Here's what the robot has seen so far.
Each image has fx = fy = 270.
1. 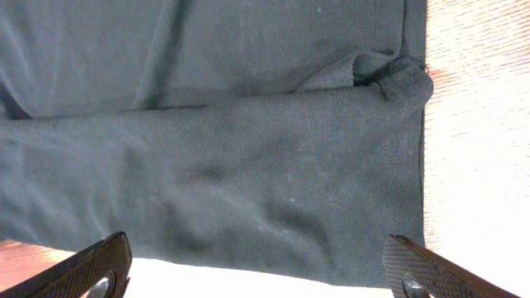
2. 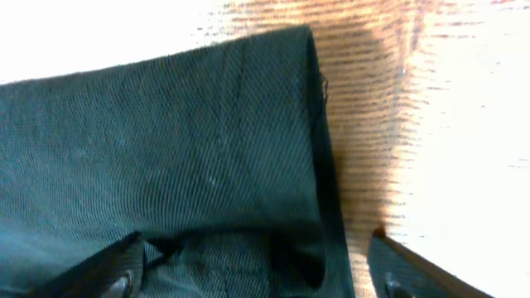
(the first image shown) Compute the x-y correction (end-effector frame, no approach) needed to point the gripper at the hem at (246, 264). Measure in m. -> 0.013 metres left and 0.098 metres down.
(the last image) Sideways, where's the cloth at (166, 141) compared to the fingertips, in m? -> 0.027 metres left.
